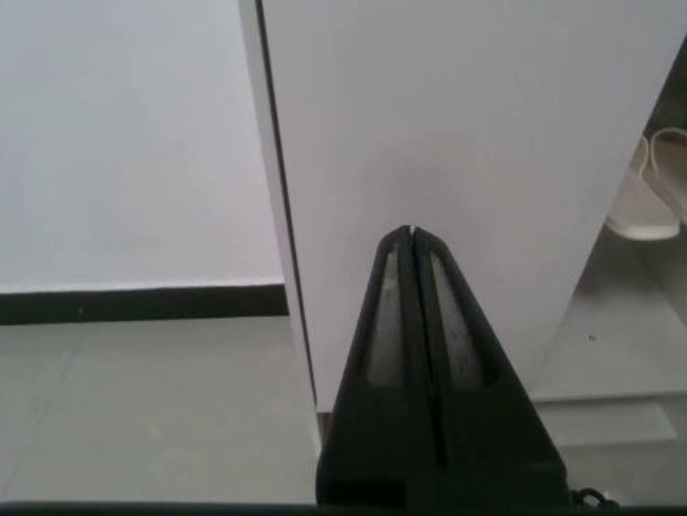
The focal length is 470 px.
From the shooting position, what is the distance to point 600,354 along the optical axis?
57.4 centimetres

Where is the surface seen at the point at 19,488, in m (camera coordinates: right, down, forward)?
(-0.419, 0.299, 0.630)

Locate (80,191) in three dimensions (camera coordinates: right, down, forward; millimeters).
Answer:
(-353, -90, 658)

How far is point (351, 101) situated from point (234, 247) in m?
0.490

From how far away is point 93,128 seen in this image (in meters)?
0.595

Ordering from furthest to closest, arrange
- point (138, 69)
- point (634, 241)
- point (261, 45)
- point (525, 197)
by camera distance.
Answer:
point (634, 241) → point (138, 69) → point (525, 197) → point (261, 45)

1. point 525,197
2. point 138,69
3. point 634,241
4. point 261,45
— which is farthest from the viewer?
point 634,241

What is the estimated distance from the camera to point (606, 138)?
0.296 meters

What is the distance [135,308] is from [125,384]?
12.7 cm

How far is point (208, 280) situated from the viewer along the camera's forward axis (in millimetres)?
768

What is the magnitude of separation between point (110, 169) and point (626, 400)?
780 mm

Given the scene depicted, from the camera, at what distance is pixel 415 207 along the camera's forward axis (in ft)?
1.072

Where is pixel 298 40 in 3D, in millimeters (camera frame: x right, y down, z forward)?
(-23, -113, 247)

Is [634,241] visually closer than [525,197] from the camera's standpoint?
No

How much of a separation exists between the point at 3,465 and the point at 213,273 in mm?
373

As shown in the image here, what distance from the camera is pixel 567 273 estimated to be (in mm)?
382

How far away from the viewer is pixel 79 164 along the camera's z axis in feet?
2.061

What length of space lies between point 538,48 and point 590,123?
0.066 meters

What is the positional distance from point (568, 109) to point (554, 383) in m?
0.379

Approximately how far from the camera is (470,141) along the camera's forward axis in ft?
0.963

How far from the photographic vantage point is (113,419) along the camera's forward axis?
0.692 m

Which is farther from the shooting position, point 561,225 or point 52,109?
point 52,109
